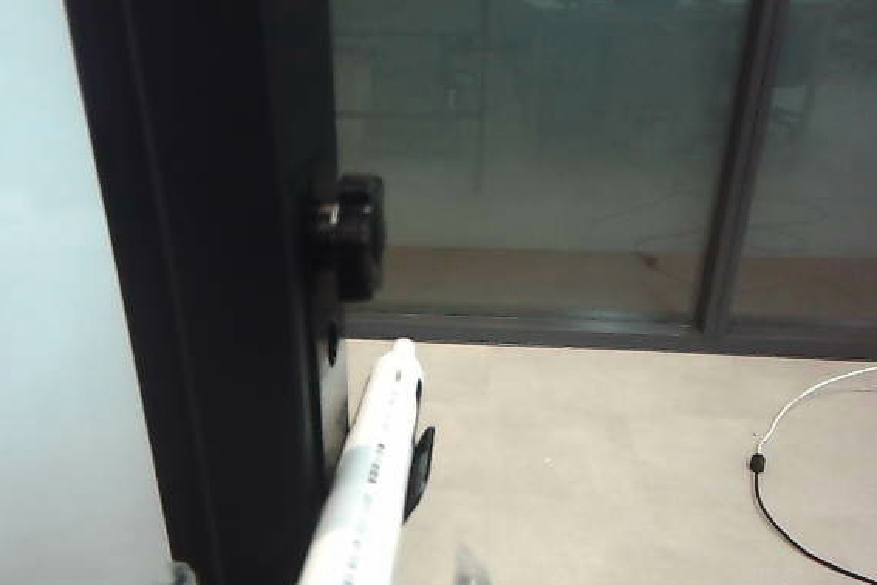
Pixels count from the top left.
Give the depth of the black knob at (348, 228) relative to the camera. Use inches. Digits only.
4.5

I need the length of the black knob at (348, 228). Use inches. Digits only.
0.8

